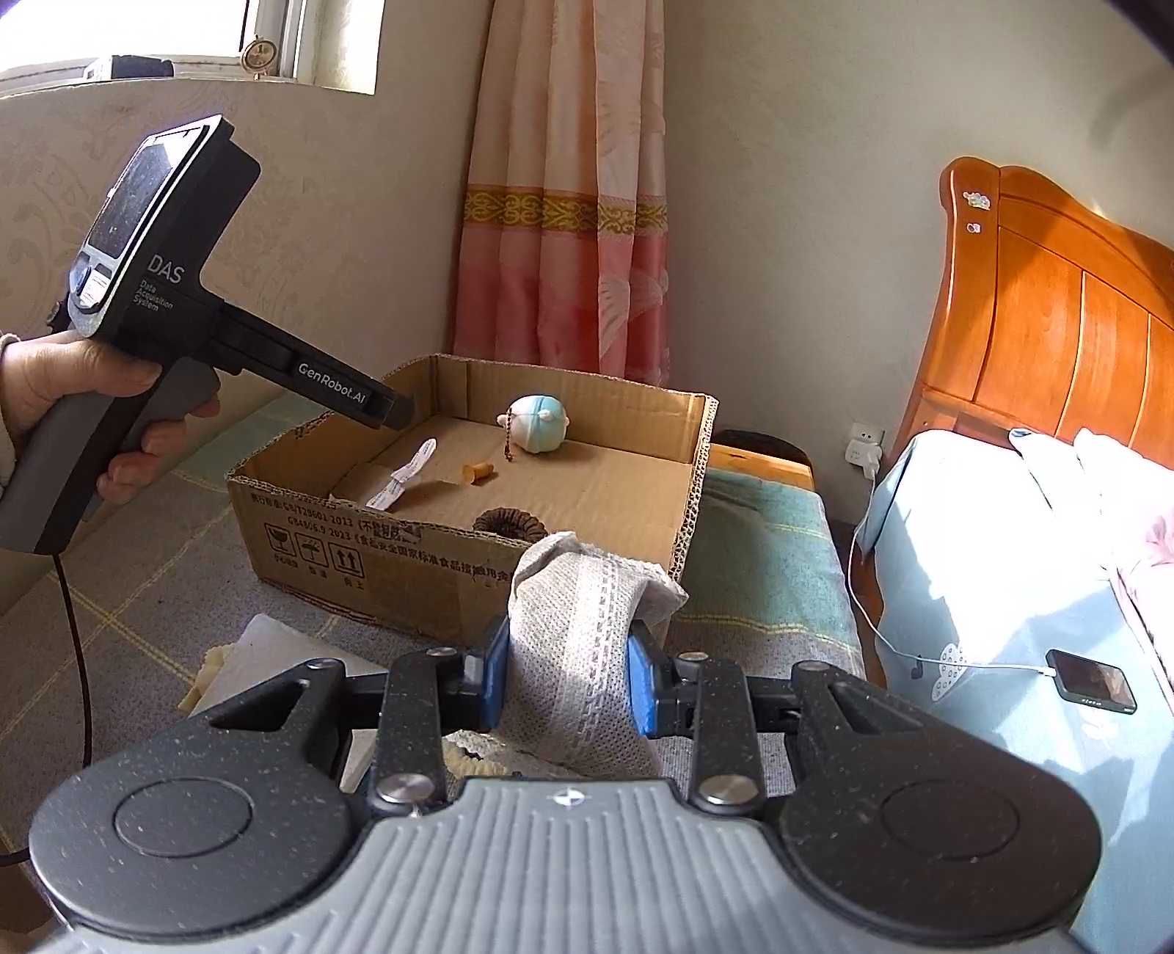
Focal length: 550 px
### Right or left: which direction should I push the wooden headboard @ (1029, 365) to close its gap with the photo's centre line?
left

### After a quarter turn to the left, which edge would the wooden headboard @ (1029, 365) be closer to, the top or bottom?
top

